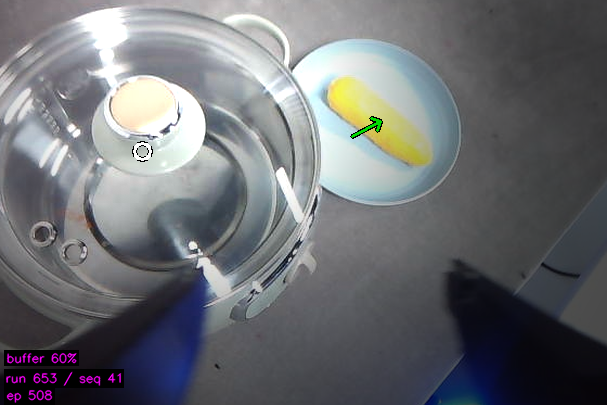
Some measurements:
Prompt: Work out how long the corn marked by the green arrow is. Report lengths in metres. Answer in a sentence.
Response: A ruler laid along the corn marked by the green arrow would read about 0.135 meters.

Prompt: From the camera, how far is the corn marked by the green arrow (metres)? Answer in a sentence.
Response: From where the picture was taken, the corn marked by the green arrow is about 0.514 meters away.

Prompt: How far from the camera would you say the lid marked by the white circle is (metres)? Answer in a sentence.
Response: In this image, the depth of the lid marked by the white circle is roughly 0.316 meters.

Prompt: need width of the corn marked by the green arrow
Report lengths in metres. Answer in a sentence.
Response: A gripper closing on the corn marked by the green arrow needs an opening of about 0.042 meters.

